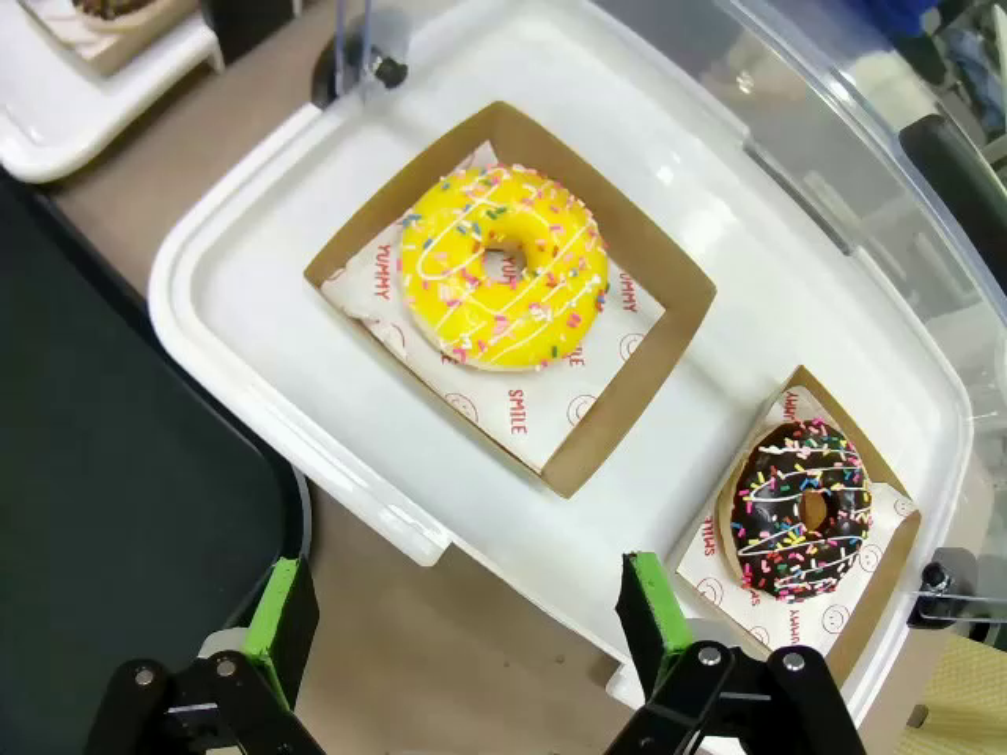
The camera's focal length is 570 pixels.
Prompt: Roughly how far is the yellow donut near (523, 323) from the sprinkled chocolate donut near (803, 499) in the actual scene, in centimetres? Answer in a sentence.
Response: A string stretched from the yellow donut near (523, 323) to the sprinkled chocolate donut near (803, 499) would measure 16.1 cm.

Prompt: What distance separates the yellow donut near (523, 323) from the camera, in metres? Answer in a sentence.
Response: Along the camera's viewing axis, the yellow donut near (523, 323) is 0.228 m out.

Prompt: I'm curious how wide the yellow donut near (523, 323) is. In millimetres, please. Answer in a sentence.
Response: The span of the yellow donut near (523, 323) from edge to edge is 87 mm.

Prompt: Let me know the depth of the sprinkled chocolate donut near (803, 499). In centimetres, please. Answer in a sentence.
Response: The sprinkled chocolate donut near (803, 499) is at a depth of 24.8 cm.

